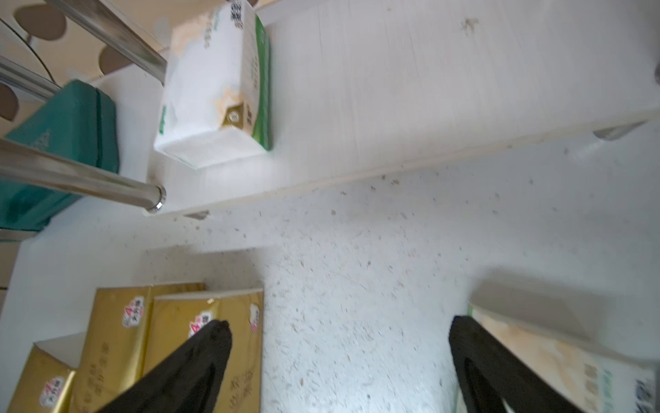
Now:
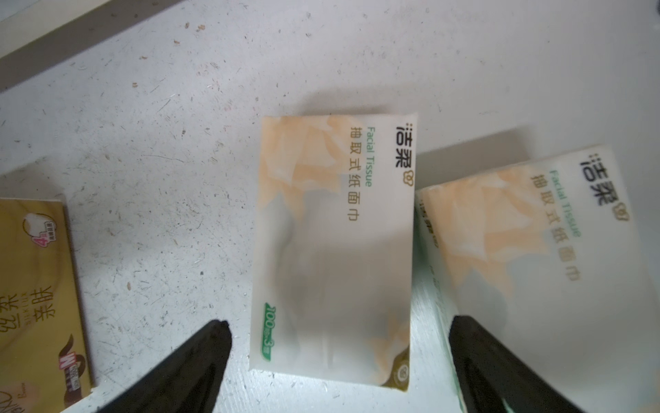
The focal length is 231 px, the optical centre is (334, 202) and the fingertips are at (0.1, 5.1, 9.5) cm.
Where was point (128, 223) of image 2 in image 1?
[310, 325]
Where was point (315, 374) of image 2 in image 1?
out of view
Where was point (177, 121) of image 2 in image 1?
[365, 252]
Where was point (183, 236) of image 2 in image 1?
[355, 355]
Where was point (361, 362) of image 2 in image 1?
out of view
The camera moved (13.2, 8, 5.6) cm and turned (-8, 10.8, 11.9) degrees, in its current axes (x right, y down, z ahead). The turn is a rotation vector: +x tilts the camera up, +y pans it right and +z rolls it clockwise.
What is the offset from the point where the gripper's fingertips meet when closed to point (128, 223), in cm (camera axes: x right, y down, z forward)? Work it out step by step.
Same point in image 1: (310, 325)
Lens distortion: small
Corrected for the turn = (310, 325) rotated by (8, -10.8, -11.9) degrees = (290, 296)
Shift in x = 290 − 128 = 162 px
Pixels from centre = 290 − 334 = -44 px
Depth = (focal length × move right − pixels from centre × move ahead) / shift = (231 × 13.2 − (-44) × 5.6) / 162 = (3049.2 − (-246.4)) / 162 = 3295.6 / 162 = 20.3 cm
Right of the camera ≈ -18.2 cm
Down from the camera ≈ 1.7 cm
Offset = (right, down, depth) − fingertips = (-18.2, 1.7, 20.3) − (0.1, 5.1, 9.5) = (-18.3, -3.4, 10.8) cm
Between the fingers? no
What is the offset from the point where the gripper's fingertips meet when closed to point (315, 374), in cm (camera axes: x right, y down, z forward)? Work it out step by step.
Same point in image 1: out of view, so can't triangulate
Estimated depth ≈ 12.6 cm
Right of the camera ≈ -1.1 cm
Down from the camera ≈ 8.7 cm
Offset = (right, down, depth) − fingertips = (-1.1, 8.7, 12.6) − (0.1, 5.1, 9.5) = (-1.2, 3.6, 3.1) cm
Between the fingers? no
